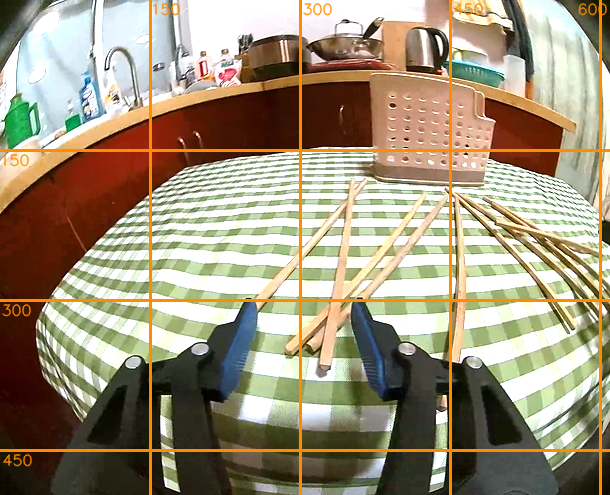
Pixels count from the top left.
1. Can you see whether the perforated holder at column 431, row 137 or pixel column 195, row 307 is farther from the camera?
the perforated holder at column 431, row 137
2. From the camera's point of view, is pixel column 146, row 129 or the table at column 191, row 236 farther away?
pixel column 146, row 129
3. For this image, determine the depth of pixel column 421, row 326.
around 125 millimeters
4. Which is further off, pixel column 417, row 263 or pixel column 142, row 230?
pixel column 142, row 230
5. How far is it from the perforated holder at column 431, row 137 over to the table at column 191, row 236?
around 309 millimeters
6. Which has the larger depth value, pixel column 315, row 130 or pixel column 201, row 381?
pixel column 315, row 130
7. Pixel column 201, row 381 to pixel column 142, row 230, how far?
around 281 millimeters
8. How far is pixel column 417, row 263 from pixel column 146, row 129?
around 639 millimeters
